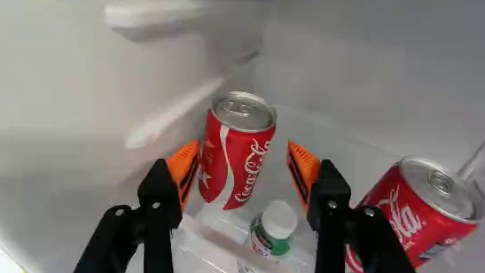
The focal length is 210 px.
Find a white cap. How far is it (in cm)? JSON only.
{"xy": [278, 220], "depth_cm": 24.1}
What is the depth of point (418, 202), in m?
0.133
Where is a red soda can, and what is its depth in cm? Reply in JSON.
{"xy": [238, 147], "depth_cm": 15.5}
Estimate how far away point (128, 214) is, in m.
0.119
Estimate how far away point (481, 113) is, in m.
0.293
